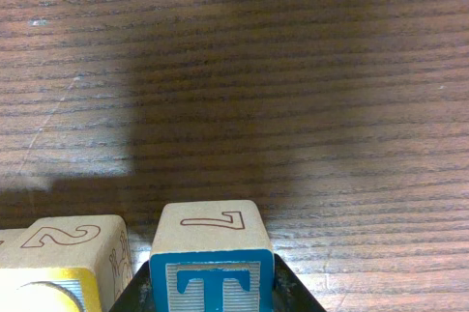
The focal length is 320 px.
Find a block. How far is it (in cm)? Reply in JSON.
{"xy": [211, 255], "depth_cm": 7.5}
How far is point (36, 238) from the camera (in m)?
0.091
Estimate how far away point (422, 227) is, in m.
0.105
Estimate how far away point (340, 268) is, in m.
0.110
